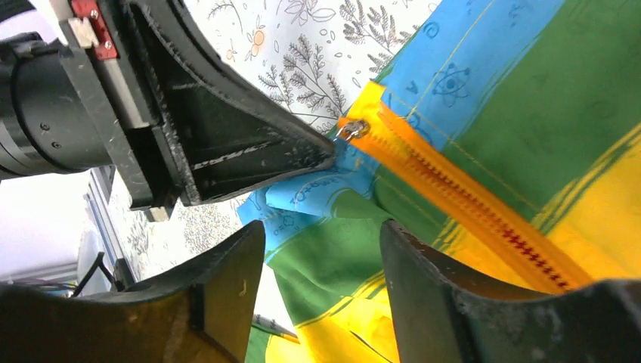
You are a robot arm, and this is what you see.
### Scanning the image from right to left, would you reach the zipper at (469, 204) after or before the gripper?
before

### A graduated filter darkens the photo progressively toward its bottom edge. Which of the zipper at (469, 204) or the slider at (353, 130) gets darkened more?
the zipper

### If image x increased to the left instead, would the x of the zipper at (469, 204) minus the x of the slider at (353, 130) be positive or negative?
negative

